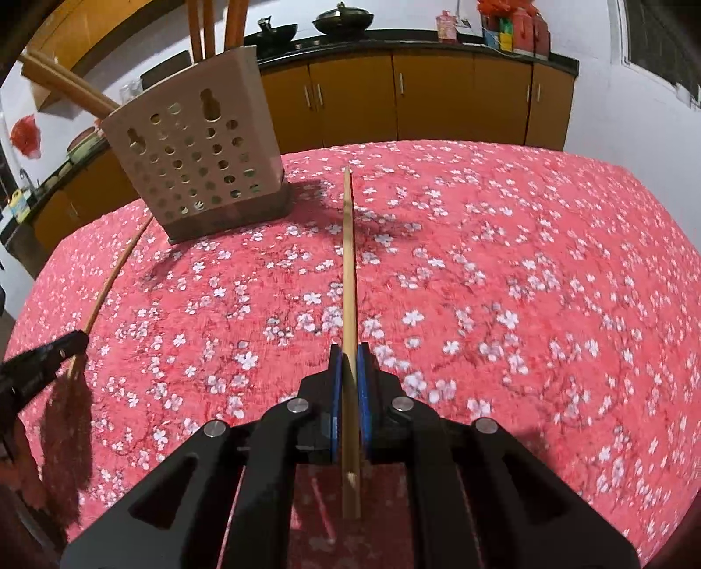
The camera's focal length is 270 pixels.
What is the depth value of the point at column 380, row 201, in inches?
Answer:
8.4 inches
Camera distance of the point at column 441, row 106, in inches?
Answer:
41.9 inches
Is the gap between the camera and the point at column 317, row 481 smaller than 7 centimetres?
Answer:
no
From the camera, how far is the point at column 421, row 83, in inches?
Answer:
38.4 inches
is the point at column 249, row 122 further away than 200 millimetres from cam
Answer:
no
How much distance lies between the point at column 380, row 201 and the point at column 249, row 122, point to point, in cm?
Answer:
12.0 centimetres
